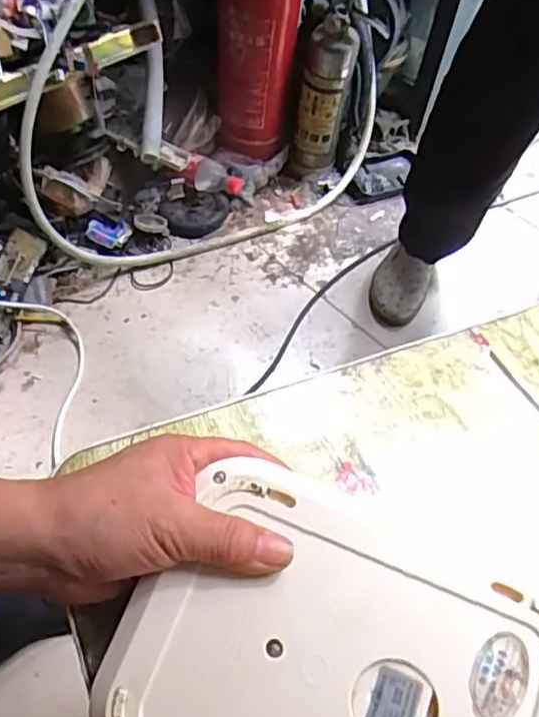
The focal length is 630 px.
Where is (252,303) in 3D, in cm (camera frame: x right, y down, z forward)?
(-3.1, -9.8, 110.8)

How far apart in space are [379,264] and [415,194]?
136 mm

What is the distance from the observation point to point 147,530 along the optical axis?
0.290m

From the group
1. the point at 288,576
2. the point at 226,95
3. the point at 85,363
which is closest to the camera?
the point at 288,576

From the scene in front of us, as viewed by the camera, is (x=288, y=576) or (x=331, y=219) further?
(x=331, y=219)

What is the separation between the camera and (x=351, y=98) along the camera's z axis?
49.59 inches

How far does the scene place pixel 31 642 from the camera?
0.754m

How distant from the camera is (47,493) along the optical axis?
29.9 centimetres

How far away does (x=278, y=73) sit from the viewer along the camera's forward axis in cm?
119.4

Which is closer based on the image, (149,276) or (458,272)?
(149,276)

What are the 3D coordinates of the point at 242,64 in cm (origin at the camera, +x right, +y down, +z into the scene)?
(-5.1, -53.9, 115.7)

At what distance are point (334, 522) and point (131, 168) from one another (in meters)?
0.976

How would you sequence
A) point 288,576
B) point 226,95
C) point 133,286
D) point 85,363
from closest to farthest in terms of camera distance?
point 288,576, point 85,363, point 133,286, point 226,95

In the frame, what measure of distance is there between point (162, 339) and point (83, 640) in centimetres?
73.2

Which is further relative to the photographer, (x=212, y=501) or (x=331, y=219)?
(x=331, y=219)

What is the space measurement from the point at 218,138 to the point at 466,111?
0.513 m

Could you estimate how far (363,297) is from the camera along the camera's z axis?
3.741 ft

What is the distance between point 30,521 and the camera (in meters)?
0.288

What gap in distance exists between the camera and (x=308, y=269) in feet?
3.852

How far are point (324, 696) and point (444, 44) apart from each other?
4.365ft

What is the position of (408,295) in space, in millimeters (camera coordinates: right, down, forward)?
(242, -111, 1123)

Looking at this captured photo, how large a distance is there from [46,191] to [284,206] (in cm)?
46.6

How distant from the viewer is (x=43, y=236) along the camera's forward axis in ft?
3.425
